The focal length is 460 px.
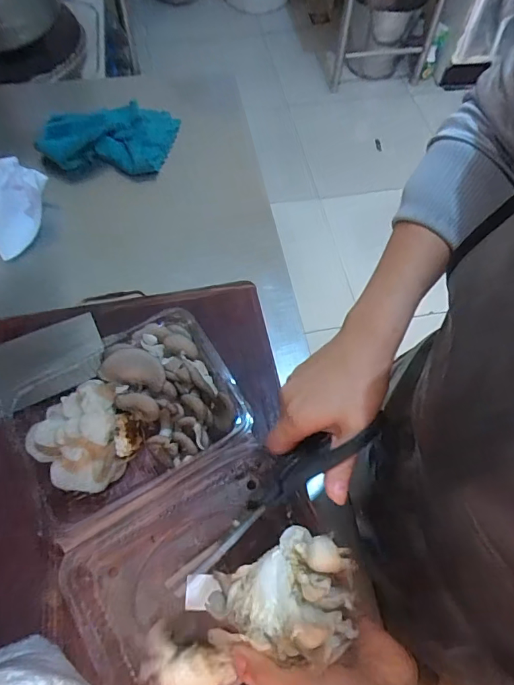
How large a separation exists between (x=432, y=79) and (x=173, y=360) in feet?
7.462

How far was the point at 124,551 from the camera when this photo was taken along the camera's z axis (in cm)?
43.1

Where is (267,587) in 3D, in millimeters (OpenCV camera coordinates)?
(7, 175, 326)

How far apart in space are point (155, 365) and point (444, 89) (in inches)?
91.24

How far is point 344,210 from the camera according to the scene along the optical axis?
5.951 ft

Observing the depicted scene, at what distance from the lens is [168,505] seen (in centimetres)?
44.6

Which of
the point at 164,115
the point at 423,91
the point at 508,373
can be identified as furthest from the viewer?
the point at 423,91

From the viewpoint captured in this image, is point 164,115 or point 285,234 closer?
point 164,115

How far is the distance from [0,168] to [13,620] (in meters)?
0.569

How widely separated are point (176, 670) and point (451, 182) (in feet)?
1.509

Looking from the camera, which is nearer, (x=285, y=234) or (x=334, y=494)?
(x=334, y=494)

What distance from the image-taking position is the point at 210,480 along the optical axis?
45.9cm

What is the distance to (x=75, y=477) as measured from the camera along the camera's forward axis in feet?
1.465

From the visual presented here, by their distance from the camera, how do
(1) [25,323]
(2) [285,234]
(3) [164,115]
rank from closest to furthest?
(1) [25,323]
(3) [164,115]
(2) [285,234]

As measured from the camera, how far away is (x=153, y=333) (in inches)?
19.20

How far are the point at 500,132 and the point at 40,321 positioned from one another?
1.732 ft

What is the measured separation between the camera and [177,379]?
455mm

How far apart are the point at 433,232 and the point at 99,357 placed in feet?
1.153

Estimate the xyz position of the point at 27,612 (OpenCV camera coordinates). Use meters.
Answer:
(-0.215, 0.252, 0.425)

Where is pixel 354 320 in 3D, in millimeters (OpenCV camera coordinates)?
(79, -18, 368)

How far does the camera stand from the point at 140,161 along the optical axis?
0.726m

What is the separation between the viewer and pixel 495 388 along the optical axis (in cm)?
21.1
